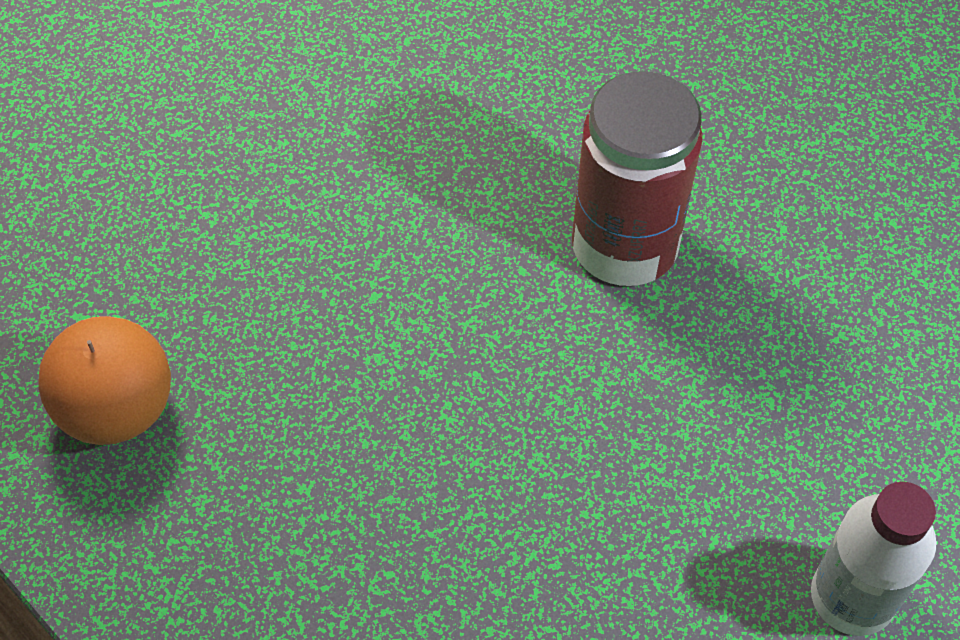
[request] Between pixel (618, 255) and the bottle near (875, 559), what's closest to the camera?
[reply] The nearer to the camera, of pixel (618, 255) and the bottle near (875, 559), is the bottle near (875, 559).
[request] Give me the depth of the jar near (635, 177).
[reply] By my estimate, the jar near (635, 177) is 35.0in from the camera.
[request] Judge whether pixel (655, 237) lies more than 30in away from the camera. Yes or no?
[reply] yes
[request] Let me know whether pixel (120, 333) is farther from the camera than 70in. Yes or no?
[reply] no
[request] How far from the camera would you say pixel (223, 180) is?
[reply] The camera is separated from pixel (223, 180) by 40.7in.
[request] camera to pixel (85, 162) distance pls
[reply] Along the camera's viewing axis, pixel (85, 162) is 41.0in out.
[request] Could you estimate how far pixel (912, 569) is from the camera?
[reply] Relative to the camera, pixel (912, 569) sits at a depth of 31.4in.
